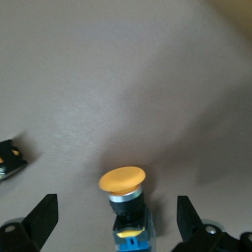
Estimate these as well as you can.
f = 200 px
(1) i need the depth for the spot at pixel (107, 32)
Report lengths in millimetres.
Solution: Approximately 173 millimetres
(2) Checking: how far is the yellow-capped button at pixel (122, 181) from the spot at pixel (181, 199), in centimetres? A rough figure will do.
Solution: Approximately 5 centimetres
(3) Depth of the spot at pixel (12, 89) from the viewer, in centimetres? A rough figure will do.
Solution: Approximately 19 centimetres
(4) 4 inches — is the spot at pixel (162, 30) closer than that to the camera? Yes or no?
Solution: No
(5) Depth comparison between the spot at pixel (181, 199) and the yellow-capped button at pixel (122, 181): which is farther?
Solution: The yellow-capped button at pixel (122, 181)
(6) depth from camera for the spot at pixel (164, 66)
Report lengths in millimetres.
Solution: Approximately 169 millimetres
